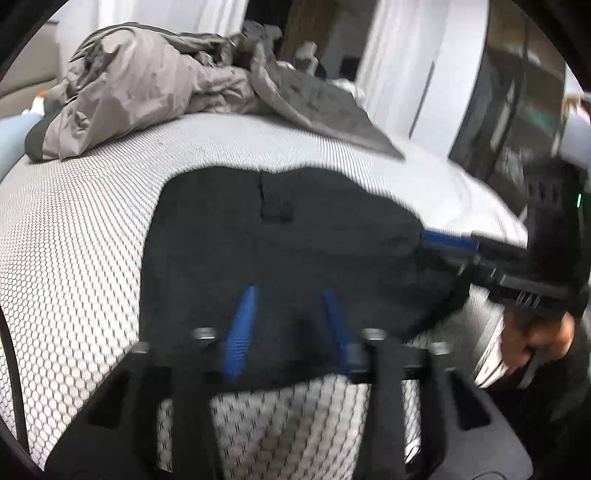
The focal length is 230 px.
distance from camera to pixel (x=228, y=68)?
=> 63.9 cm or so.
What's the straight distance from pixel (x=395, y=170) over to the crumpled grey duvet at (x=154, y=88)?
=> Looks like 65.3 cm.
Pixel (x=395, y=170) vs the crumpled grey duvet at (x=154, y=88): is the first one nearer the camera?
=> No
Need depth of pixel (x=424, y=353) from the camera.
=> I'd say 6.7 cm.
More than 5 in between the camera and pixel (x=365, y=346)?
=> No
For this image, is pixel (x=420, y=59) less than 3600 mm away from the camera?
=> Yes
